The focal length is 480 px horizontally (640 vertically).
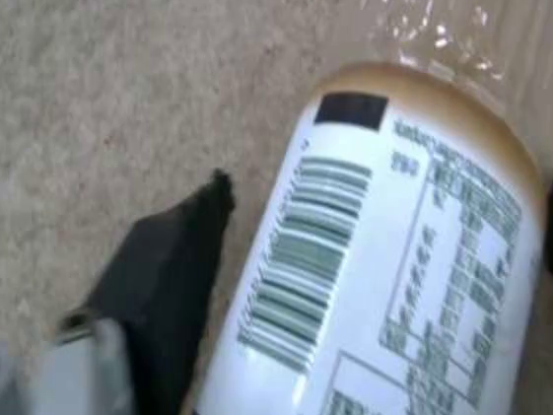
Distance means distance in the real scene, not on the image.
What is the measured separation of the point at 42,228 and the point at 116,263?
63 millimetres

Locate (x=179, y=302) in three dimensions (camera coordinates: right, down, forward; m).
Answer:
(-0.018, 0.014, 0.097)

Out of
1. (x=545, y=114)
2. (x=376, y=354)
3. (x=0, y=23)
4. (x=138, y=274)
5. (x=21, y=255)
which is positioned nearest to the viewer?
(x=376, y=354)

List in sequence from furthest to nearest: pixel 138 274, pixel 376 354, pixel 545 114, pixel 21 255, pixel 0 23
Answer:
1. pixel 0 23
2. pixel 21 255
3. pixel 545 114
4. pixel 138 274
5. pixel 376 354

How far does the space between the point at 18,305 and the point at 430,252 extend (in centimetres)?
11.7

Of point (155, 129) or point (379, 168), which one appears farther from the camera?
point (155, 129)

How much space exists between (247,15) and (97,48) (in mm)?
51

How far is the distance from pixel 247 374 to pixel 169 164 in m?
0.079

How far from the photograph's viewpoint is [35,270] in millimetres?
142

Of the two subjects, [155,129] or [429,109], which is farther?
[155,129]

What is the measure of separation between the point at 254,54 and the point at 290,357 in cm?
9.3

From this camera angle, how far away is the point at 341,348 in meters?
0.067

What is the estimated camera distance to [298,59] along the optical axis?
0.142 meters

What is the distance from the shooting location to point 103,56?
0.536 feet

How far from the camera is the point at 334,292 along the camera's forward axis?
2.72 inches

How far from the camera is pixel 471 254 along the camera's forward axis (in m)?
0.069

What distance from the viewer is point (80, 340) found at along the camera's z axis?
0.078 meters

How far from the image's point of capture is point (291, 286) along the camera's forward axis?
7.2 cm

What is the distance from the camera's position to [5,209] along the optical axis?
0.502ft

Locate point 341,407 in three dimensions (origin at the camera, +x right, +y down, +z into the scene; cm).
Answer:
(0.9, 2.1, 6.5)

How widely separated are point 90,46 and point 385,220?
0.428ft

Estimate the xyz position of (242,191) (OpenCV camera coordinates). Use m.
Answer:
(-0.009, -0.003, 0.133)
